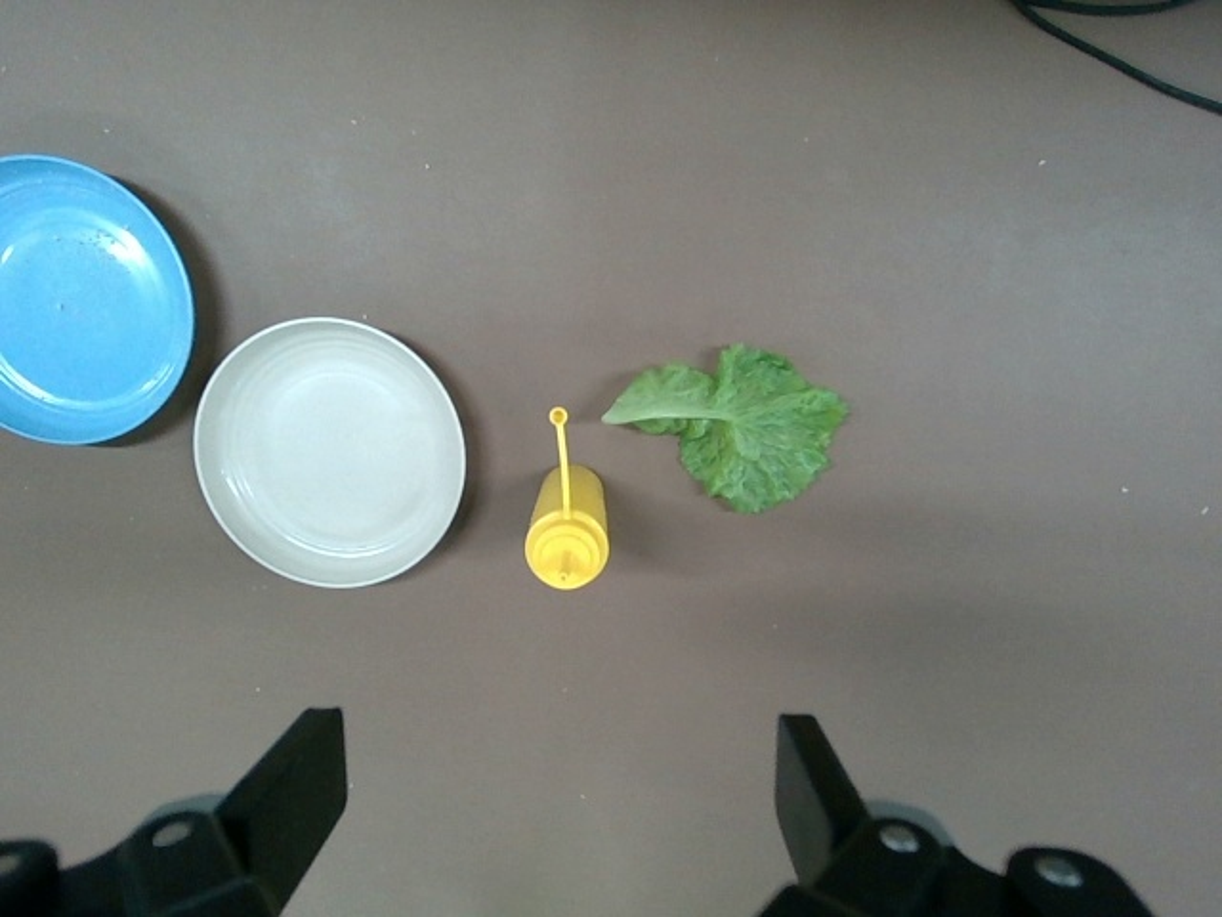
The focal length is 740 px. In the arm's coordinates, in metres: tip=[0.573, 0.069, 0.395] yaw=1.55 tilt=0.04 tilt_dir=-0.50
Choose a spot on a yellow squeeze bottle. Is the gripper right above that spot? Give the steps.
Yellow squeeze bottle: pixel (566, 535)
Going straight down, the gripper lands at: (606, 459)
Error right in the image: about -0.020 m
Error up in the image: about -0.019 m
Image right, in the arm's axes = (cos(yaw), sin(yaw)) = (cos(1.55), sin(1.55)) = (0.021, 1.000)
Image up, in the arm's axes = (-sin(yaw), cos(yaw)) = (-1.000, 0.021)
Move = error right * image right + error up * image up = -0.020 * (0.021, 1.000) + (-0.019) * (-1.000, 0.021) = (0.019, -0.020) m
Target = tip + move = (0.573, 0.069) + (0.019, -0.020) = (0.592, 0.049) m
Distance to move = sqrt(0.019^2 + (-0.020)^2) = 0.028 m
Lined up (within 0.02 m)? 0.028 >= 0.02, so no
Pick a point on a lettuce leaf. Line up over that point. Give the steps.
Lettuce leaf: pixel (753, 425)
Going straight down, the gripper lands at: (606, 459)
Error right in the image: about 0.105 m
Error up in the image: about 0.028 m
Image right, in the arm's axes = (cos(yaw), sin(yaw)) = (cos(1.55), sin(1.55)) = (0.021, 1.000)
Image up, in the arm's axes = (-sin(yaw), cos(yaw)) = (-1.000, 0.021)
Move = error right * image right + error up * image up = 0.105 * (0.021, 1.000) + 0.028 * (-1.000, 0.021) = (-0.026, 0.106) m
Target = tip + move = (0.573, 0.069) + (-0.026, 0.106) = (0.547, 0.175) m
Distance to move = sqrt((-0.026)^2 + 0.106^2) = 0.109 m
Lined up to begin with (within 0.02 m)? 0.109 >= 0.02, so no
